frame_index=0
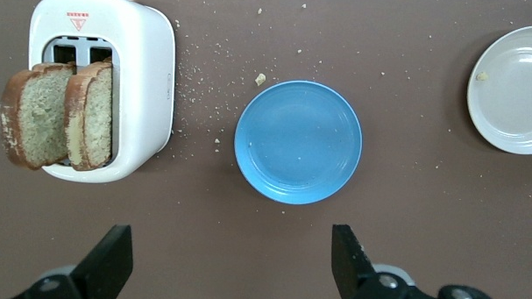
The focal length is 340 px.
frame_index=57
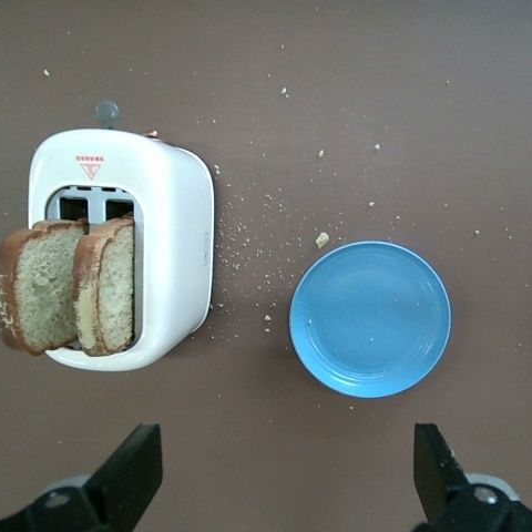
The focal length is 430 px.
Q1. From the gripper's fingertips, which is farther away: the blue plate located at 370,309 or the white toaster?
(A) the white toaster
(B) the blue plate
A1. (B) the blue plate

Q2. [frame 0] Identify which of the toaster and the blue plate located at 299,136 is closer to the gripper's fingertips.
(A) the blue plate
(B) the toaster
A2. (B) the toaster

